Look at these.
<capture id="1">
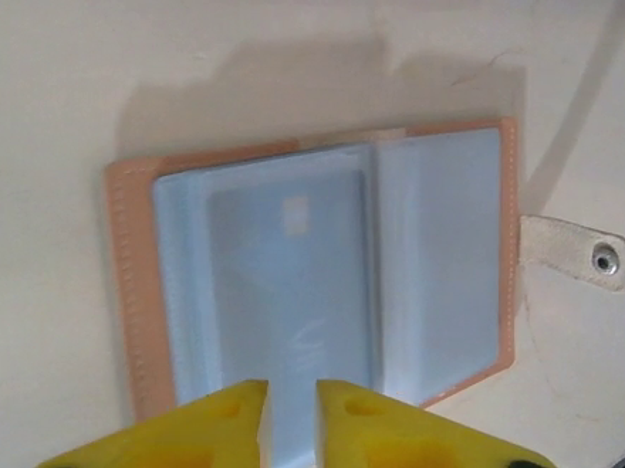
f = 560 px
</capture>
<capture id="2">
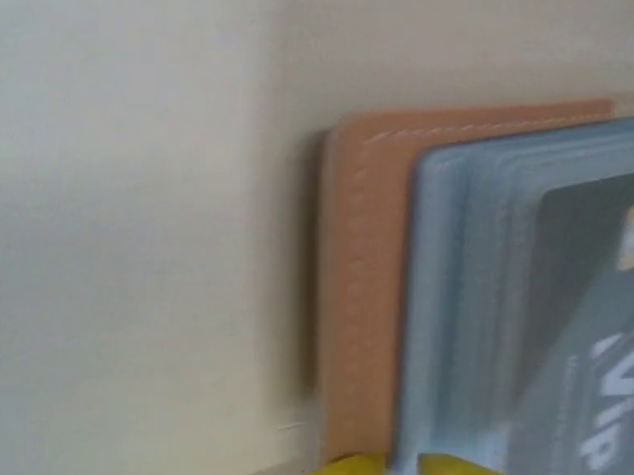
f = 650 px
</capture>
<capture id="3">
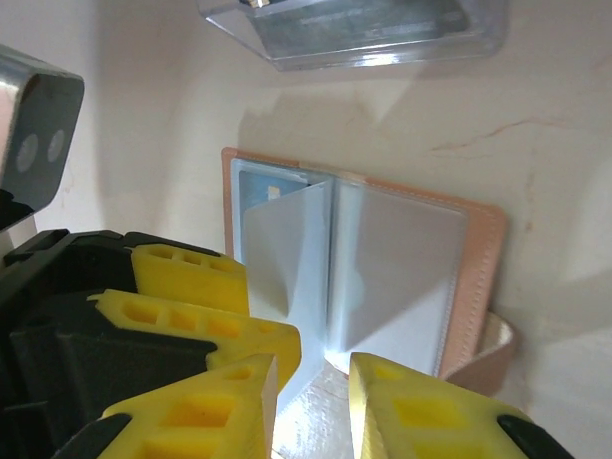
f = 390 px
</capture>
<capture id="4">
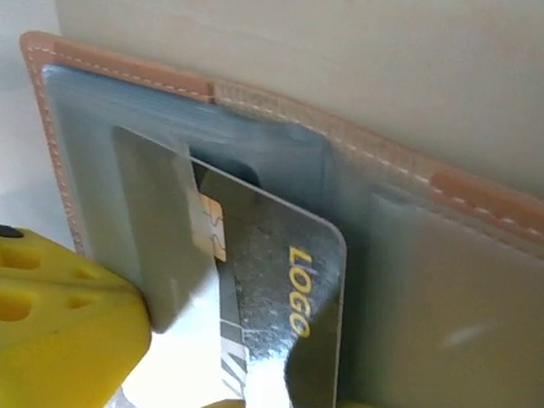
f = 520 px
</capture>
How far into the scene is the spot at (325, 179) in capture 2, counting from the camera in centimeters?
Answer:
The camera is separated from the spot at (325, 179) in capture 2 by 8 centimeters.
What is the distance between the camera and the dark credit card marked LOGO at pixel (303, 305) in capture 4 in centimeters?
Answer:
The camera is separated from the dark credit card marked LOGO at pixel (303, 305) in capture 4 by 8 centimeters.
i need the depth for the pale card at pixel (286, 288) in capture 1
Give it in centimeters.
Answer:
The pale card at pixel (286, 288) in capture 1 appears at a camera distance of 16 centimeters.
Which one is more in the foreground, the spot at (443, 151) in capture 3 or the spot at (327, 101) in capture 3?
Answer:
Looking at the spot at (443, 151) in capture 3 and the spot at (327, 101) in capture 3, what sits nearer the lens is the spot at (443, 151) in capture 3.
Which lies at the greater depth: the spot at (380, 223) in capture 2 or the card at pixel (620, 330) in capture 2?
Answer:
Of the spot at (380, 223) in capture 2 and the card at pixel (620, 330) in capture 2, the more distant from the viewpoint is the card at pixel (620, 330) in capture 2.
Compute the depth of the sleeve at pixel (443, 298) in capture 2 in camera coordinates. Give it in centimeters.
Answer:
The sleeve at pixel (443, 298) in capture 2 has a depth from the camera of 9 centimeters.
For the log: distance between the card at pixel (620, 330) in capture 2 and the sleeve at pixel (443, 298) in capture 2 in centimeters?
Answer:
The distance of the card at pixel (620, 330) in capture 2 from the sleeve at pixel (443, 298) in capture 2 is about 4 centimeters.
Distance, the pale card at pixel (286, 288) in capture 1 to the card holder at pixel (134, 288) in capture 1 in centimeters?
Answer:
Measured in 3D, the distance from the pale card at pixel (286, 288) in capture 1 to the card holder at pixel (134, 288) in capture 1 is 4 centimeters.
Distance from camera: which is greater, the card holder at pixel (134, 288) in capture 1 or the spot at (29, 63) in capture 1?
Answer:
Of the two, the card holder at pixel (134, 288) in capture 1 and the spot at (29, 63) in capture 1, the farther is the card holder at pixel (134, 288) in capture 1.
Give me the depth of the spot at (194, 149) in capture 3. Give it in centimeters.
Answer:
The spot at (194, 149) in capture 3 sits 26 centimeters from the camera.
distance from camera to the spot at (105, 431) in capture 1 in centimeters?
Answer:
The spot at (105, 431) in capture 1 is at a depth of 15 centimeters.
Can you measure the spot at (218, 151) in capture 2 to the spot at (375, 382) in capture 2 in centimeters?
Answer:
Straight-line distance, the spot at (218, 151) in capture 2 to the spot at (375, 382) in capture 2: 4 centimeters.
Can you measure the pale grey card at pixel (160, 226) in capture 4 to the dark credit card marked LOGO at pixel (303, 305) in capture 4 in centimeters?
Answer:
distance from the pale grey card at pixel (160, 226) in capture 4 to the dark credit card marked LOGO at pixel (303, 305) in capture 4 is roughly 4 centimeters
